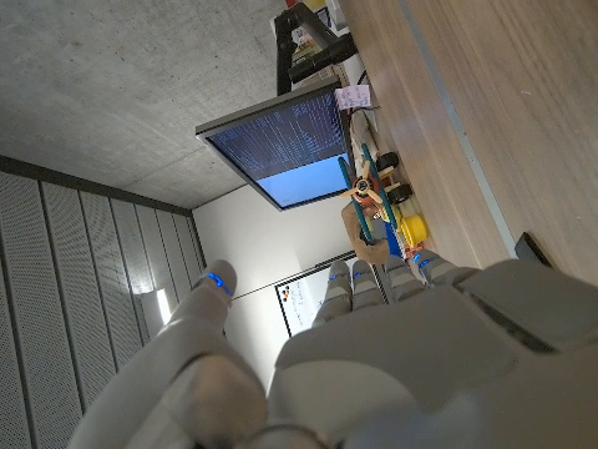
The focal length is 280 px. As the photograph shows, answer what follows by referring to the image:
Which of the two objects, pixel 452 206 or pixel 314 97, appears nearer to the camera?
pixel 452 206

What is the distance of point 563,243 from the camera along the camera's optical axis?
193 millimetres

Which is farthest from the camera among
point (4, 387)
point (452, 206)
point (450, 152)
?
point (4, 387)

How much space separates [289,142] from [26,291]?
130.1 cm

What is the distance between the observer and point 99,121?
1.347 metres

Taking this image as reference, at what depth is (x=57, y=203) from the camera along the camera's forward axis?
148.3cm

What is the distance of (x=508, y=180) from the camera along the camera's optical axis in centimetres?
23.2

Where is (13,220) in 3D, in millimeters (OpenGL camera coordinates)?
(-1270, 14, -1268)

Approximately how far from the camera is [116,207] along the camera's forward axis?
1.837m

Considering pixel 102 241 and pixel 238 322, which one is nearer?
pixel 102 241

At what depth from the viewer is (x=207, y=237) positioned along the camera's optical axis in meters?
2.553

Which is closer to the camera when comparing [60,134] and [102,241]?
[60,134]

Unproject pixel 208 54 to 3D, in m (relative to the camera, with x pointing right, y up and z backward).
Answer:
(-0.385, 0.666, -1.229)

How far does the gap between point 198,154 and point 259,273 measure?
3.350ft

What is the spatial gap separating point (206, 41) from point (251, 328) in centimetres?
192.2

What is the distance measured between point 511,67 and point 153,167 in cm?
196.8

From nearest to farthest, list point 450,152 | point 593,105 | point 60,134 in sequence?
1. point 593,105
2. point 450,152
3. point 60,134

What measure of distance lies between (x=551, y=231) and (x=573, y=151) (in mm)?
65

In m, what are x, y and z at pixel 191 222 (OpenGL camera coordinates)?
(-0.979, 0.009, -2.551)

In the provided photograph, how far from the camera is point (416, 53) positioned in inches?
13.00

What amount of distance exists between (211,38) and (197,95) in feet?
1.010

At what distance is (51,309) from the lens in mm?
1268

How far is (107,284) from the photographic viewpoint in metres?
1.565
